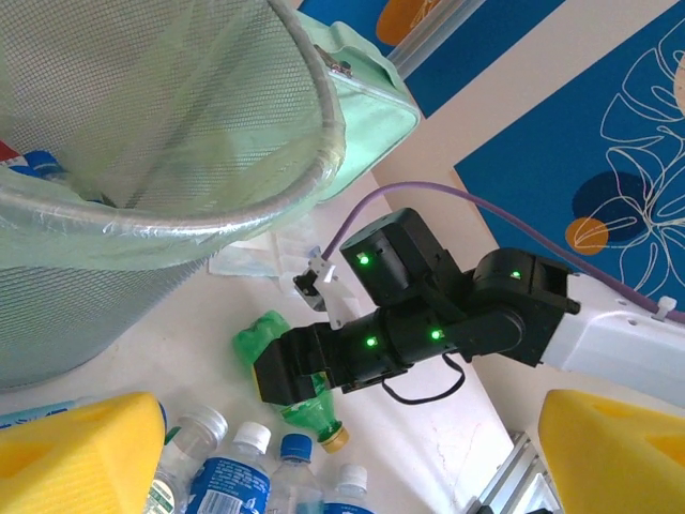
depth of the green bottle at (313, 416)
No need to be exact. Reply in plain English. Answer: In this image, the depth of the green bottle at (313, 416) is roughly 433 mm.
depth of the point at (364, 318)
No need to be exact. Reply in plain English. Answer: In this image, the depth of the point at (364, 318) is roughly 374 mm.
depth of the point at (66, 390)
No need to be exact. Reply in plain English. Answer: In this image, the depth of the point at (66, 390) is roughly 337 mm.
depth of the point at (409, 357)
No need to be exact. Reply in plain English. Answer: In this image, the depth of the point at (409, 357) is roughly 353 mm.
